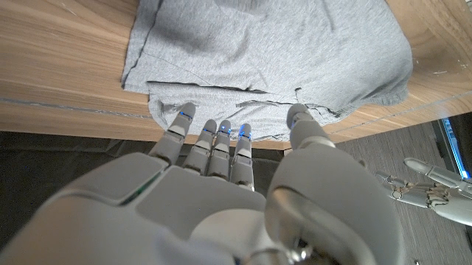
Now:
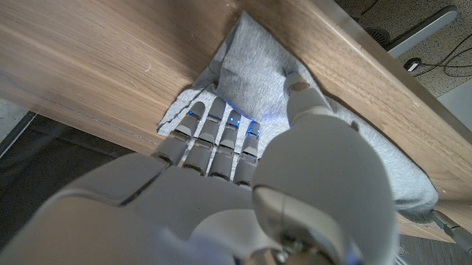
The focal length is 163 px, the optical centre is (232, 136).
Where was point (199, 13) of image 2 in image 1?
out of view
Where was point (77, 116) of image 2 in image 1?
[6, 109]
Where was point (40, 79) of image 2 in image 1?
out of view
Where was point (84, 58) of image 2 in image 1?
out of view
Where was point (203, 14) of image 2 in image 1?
out of view
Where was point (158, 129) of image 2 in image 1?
[124, 84]
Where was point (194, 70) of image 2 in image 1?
out of view
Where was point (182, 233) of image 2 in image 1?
on the gripper
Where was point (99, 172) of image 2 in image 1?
on the gripper
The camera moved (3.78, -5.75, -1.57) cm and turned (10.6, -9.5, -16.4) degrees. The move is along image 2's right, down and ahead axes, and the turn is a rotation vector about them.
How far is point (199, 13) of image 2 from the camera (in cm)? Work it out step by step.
Same point in image 1: out of view, so can't triangulate
Depth ≈ 12.5 cm
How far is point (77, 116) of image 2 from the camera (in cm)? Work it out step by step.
Same point in image 1: (6, 109)
Lens distortion: small
With the camera's turn undone = (6, 109) rotated by (-10.6, 9.5, 16.4) degrees = (86, 95)
Parallax in y = 95 - 116 = -21 px
Pixels from centre = 95 - 136 = -41 px
Depth = (focal length · move down - pixels from centre · move ahead) / parallax = (163 · (-5.75) - (-41) · (-1.57)) / (-21) = (-937.25 - 64.37) / (-21) = -1001.62 / (-21) = 47.7 cm
